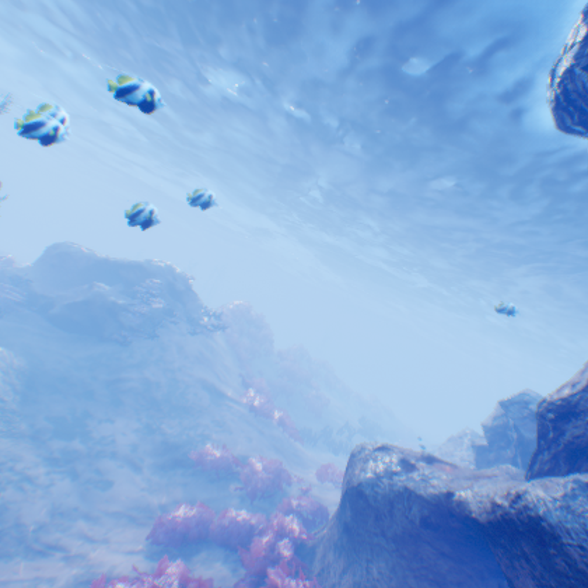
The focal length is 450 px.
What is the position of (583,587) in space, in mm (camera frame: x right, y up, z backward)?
(3229, -3214, -5027)

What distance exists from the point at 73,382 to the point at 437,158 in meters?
15.2

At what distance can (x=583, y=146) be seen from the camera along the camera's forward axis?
40.5ft

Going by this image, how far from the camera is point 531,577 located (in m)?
5.69

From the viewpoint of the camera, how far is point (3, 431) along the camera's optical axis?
1236 centimetres

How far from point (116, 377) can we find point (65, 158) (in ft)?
186

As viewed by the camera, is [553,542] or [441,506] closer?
[553,542]

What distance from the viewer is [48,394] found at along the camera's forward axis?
572 inches

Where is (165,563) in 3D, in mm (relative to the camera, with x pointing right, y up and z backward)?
(-2358, -5083, -9608)

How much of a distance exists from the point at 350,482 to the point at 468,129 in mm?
11580

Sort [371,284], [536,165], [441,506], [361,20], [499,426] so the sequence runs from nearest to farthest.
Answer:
[441,506] → [361,20] → [499,426] → [536,165] → [371,284]

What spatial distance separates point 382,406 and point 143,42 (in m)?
35.9

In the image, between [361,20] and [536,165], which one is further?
[536,165]

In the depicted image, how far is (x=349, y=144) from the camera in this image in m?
19.5

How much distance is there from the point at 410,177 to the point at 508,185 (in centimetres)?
465

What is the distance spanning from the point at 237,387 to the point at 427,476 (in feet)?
44.8

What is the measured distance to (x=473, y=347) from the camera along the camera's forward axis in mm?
68012

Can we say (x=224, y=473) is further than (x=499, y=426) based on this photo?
Yes

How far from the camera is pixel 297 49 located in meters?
14.3

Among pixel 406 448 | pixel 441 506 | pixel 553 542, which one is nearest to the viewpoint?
pixel 553 542

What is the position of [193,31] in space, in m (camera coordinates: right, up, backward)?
(-3.68, 9.88, -16.25)

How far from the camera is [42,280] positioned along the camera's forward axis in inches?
812

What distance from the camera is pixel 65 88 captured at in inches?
1216
